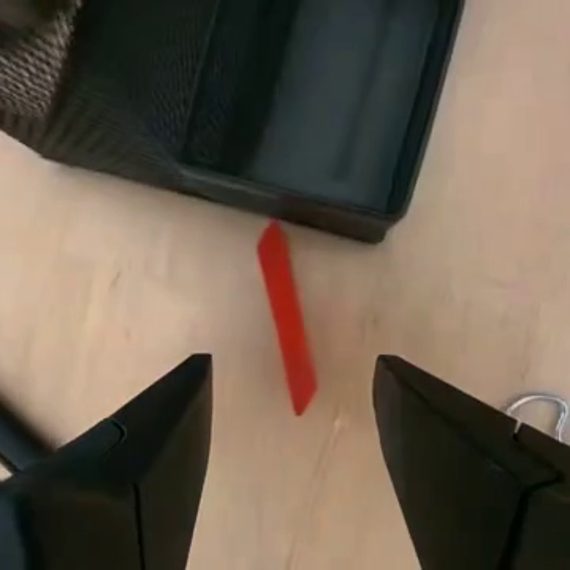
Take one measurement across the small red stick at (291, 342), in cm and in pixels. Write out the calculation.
Real size ≈ 5.4 cm
Edge pixels: (267, 227), (306, 409)
Size in pixels = √((306 - 267)² + (409 - 227)²) = 186 px
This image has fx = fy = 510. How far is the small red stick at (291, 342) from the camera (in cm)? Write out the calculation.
Depth = focal length · real size / size in pixels = 510 · 5.4 / 186 = 14.8 cm
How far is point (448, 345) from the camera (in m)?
0.141
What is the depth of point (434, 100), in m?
0.139
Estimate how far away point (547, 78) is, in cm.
14.2
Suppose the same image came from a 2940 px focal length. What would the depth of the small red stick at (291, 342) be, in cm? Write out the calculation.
Depth = focal length · real size / size in pixels = 2940 · 5.4 / 186 = 85.4 cm
